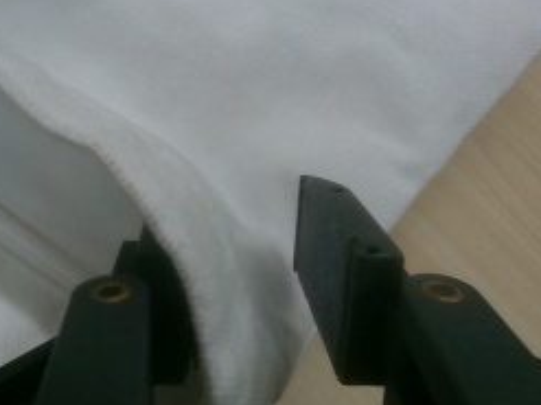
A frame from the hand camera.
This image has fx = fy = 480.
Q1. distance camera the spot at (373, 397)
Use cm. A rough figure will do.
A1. The camera is separated from the spot at (373, 397) by 14 centimetres.

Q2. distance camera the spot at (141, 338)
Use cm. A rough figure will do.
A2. The camera is separated from the spot at (141, 338) by 6 centimetres.

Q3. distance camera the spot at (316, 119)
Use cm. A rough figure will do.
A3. The camera is separated from the spot at (316, 119) by 16 centimetres.

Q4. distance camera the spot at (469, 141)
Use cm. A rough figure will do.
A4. The camera is separated from the spot at (469, 141) by 20 centimetres.

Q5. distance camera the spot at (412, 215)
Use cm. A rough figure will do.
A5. The camera is separated from the spot at (412, 215) by 17 centimetres.

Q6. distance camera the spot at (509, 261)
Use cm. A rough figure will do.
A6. The camera is separated from the spot at (509, 261) by 19 centimetres.

